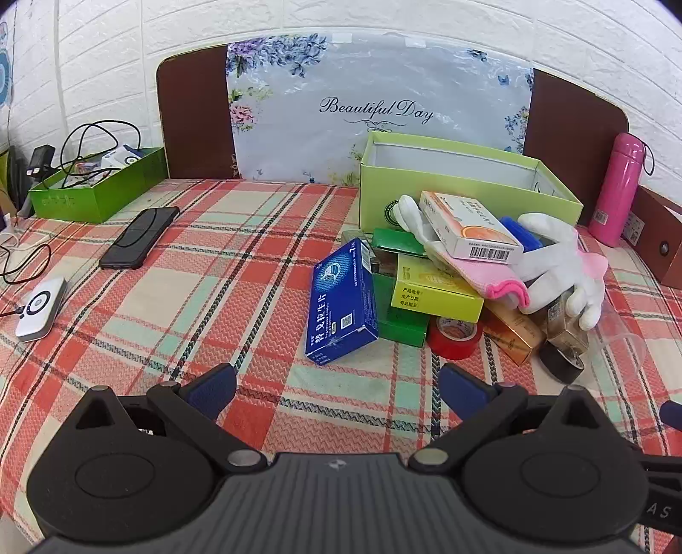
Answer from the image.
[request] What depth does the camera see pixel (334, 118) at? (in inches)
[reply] 17.5 inches
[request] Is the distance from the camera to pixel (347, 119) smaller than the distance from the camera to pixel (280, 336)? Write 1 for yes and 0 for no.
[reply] 0
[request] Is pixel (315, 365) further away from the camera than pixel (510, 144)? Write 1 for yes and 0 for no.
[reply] 0
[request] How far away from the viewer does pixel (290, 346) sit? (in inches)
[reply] 10.1 inches
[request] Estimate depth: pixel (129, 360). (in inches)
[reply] 9.2 inches
